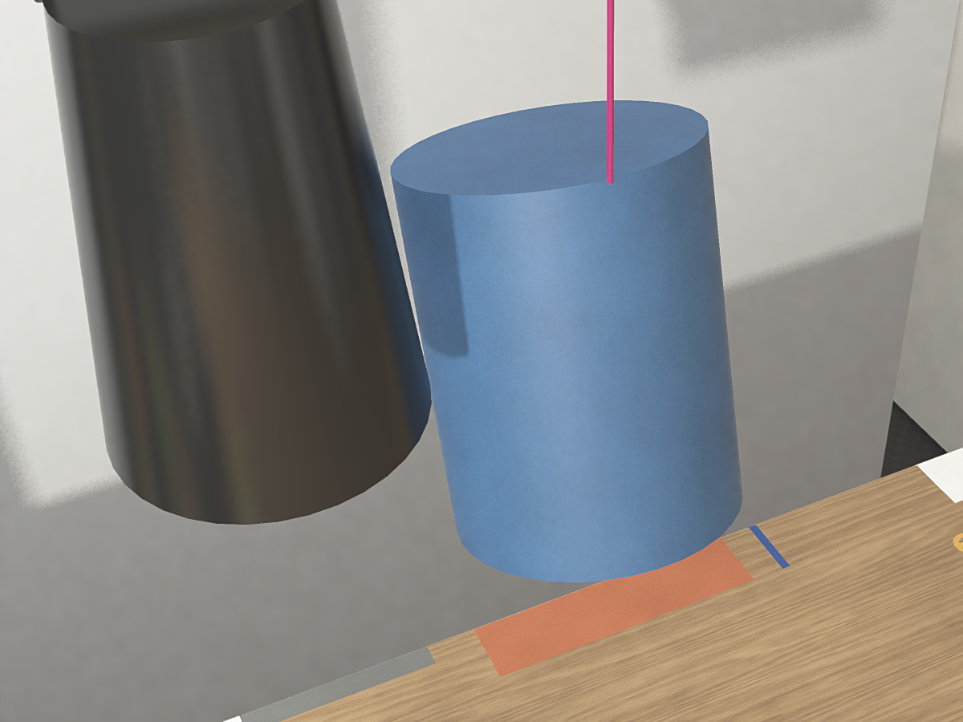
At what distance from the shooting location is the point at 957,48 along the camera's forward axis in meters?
1.316

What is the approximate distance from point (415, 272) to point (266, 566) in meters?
0.687

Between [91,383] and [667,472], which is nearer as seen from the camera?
[667,472]

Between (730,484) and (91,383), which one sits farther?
(91,383)

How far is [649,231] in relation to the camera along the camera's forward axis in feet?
1.088

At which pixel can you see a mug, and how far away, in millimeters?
[574,336], 336 millimeters

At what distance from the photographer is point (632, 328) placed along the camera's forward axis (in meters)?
0.338

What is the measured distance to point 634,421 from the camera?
346 mm

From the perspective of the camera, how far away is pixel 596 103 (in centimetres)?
38.8

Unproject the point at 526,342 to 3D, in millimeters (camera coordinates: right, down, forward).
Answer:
(10, -4, 338)

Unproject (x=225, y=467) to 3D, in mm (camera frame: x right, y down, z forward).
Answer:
(-51, 21, 287)

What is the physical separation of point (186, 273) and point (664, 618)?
36.6cm

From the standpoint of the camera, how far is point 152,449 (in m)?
0.291

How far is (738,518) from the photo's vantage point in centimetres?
119.8

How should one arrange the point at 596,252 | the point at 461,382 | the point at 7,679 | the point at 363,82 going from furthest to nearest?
the point at 7,679 > the point at 363,82 > the point at 461,382 > the point at 596,252

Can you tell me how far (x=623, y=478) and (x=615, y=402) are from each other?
0.021 metres

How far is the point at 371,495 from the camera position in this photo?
1010mm

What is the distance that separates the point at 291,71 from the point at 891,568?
1.397 feet
